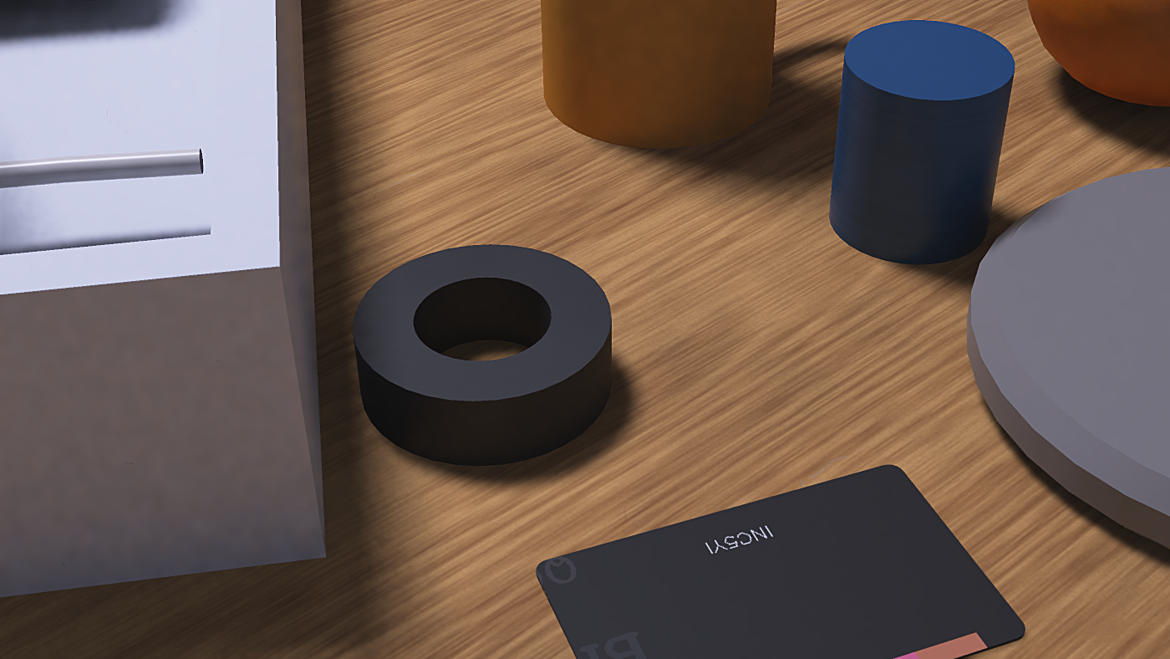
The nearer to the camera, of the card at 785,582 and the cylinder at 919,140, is the card.
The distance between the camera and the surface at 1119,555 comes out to 0.334 meters.
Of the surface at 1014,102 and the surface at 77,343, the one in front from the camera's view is the surface at 77,343.
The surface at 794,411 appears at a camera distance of 0.372 meters.
